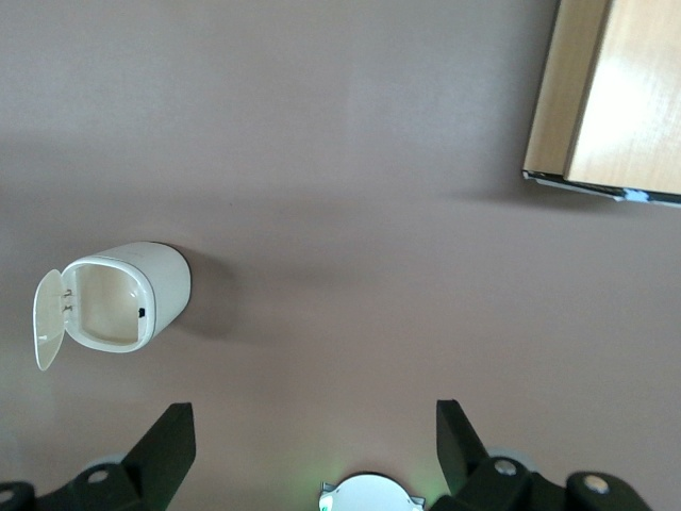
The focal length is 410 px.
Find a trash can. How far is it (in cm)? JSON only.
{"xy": [117, 295], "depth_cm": 58.1}
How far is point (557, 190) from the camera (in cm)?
57.3
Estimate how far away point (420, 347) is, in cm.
65.5
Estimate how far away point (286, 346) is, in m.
0.680
